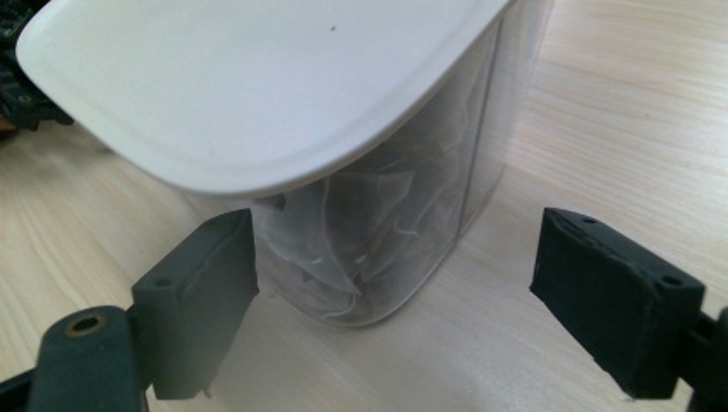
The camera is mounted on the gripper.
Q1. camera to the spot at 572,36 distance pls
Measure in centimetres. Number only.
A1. 29.5

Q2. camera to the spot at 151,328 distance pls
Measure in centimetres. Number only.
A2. 6.1

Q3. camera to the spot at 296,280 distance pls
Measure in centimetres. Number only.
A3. 14.2

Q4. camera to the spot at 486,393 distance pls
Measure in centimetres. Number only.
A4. 14.5

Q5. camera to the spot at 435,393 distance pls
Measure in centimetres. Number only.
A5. 14.7

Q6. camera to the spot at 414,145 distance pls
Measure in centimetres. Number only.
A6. 10.4

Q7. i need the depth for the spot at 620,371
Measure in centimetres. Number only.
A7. 7.2

